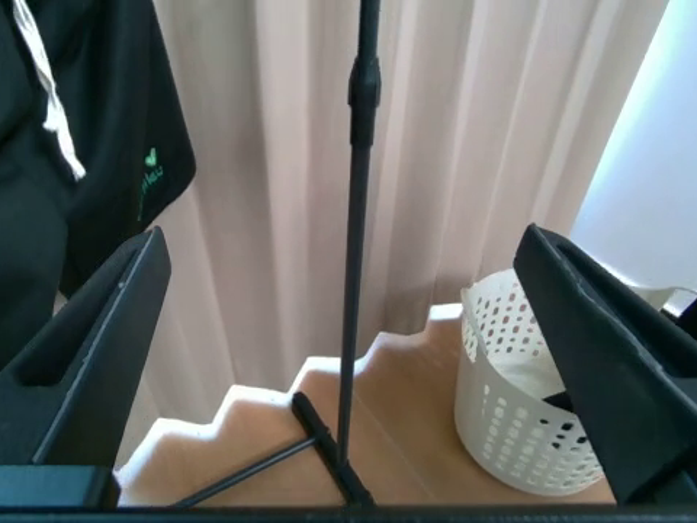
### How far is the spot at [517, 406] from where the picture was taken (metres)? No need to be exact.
0.84 m, roughly.

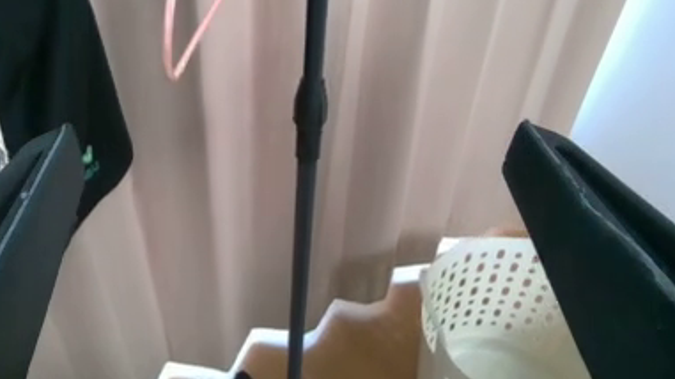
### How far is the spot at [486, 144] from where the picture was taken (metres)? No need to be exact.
1.36 m, roughly.

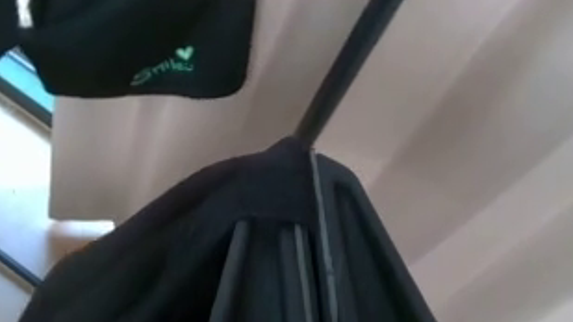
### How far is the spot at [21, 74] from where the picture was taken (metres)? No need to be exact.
1.51 m, roughly.

